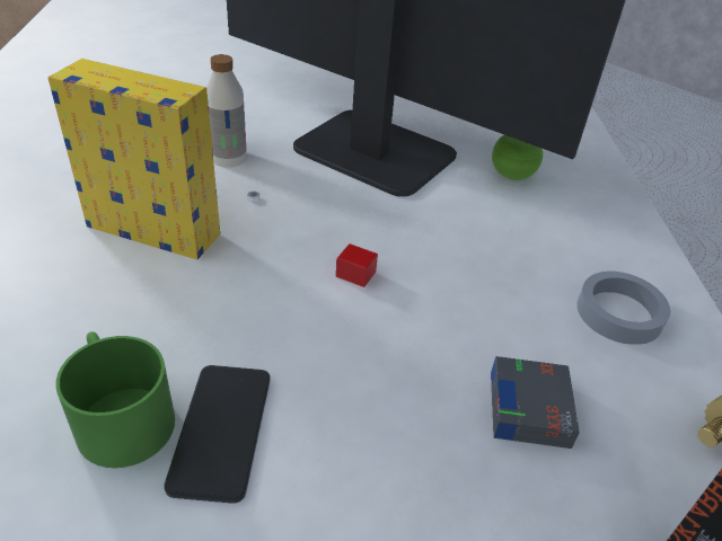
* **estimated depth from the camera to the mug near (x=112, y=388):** 24.9 in
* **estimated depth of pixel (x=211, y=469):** 22.7 in
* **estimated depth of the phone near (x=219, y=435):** 23.7 in
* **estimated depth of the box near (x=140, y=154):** 28.6 in
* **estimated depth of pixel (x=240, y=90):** 35.9 in
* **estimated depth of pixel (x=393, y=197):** 36.8 in
